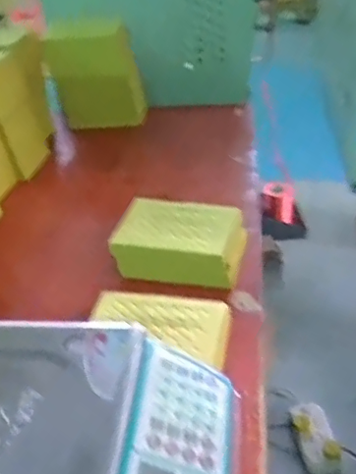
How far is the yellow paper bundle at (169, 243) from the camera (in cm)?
81.4
